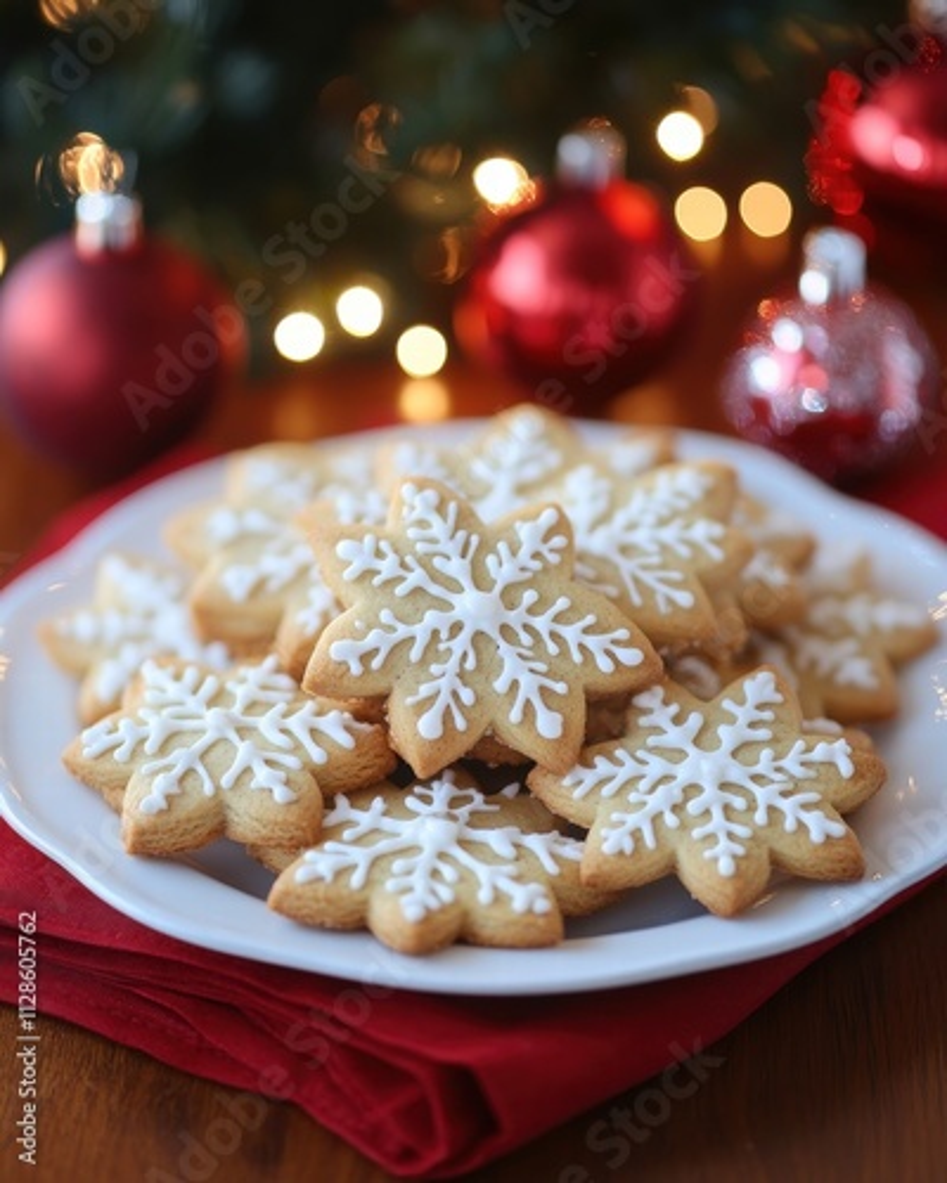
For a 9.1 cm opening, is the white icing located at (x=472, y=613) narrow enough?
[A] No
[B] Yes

B

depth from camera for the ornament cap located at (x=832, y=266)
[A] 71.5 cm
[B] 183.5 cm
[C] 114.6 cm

A

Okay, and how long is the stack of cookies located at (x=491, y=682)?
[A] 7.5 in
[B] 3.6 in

A

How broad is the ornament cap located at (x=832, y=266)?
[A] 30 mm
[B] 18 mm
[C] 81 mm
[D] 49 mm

B

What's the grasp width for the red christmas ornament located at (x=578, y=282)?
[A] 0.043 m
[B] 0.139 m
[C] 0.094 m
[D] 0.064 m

D

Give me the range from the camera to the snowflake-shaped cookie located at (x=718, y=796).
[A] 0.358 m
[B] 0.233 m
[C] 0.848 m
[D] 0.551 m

D

